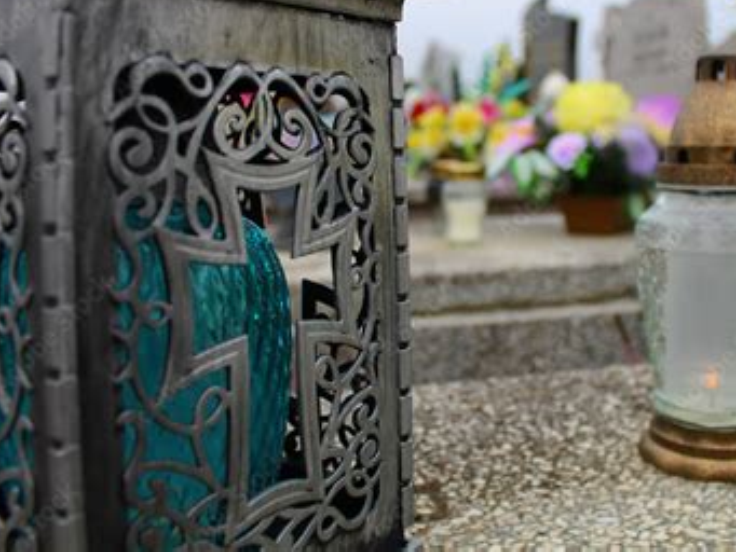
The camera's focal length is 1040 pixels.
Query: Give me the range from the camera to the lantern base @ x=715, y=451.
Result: 707 mm
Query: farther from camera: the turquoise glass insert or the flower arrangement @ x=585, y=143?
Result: The flower arrangement
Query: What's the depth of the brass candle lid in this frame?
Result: 698 mm
